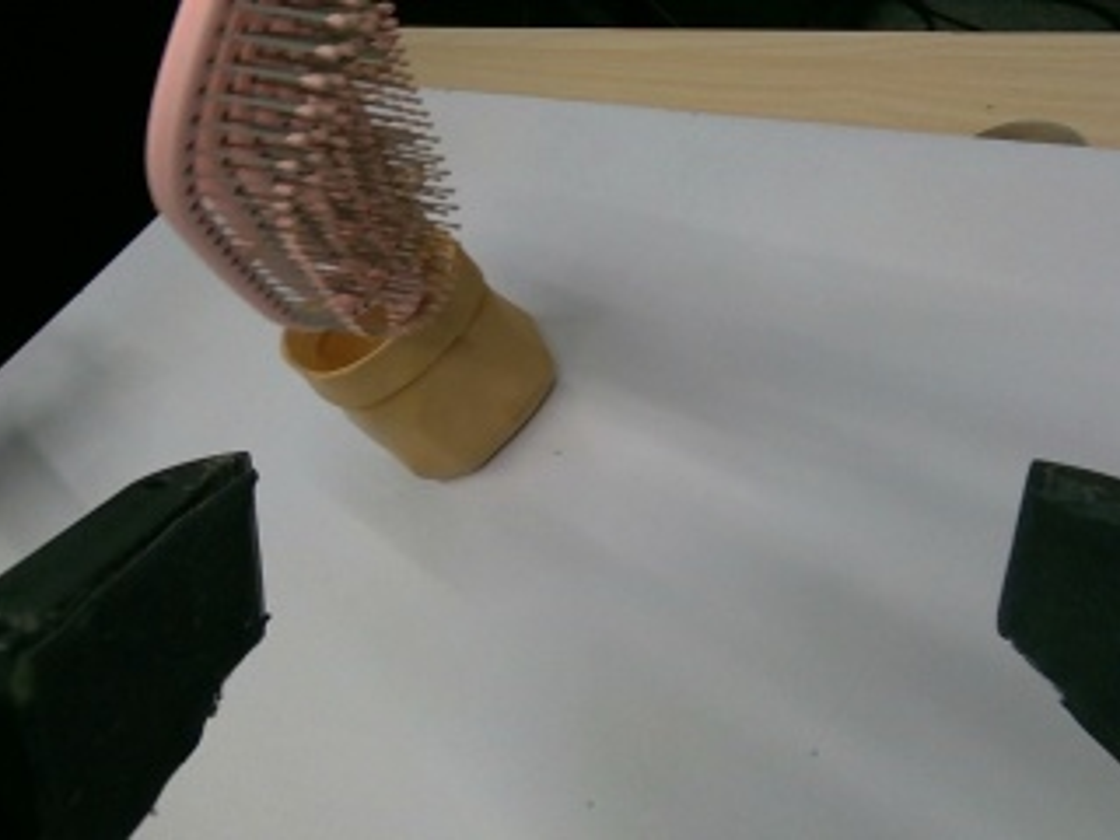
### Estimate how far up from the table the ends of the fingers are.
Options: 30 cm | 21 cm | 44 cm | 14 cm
14 cm

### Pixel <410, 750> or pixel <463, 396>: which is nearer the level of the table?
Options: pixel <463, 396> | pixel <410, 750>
pixel <410, 750>

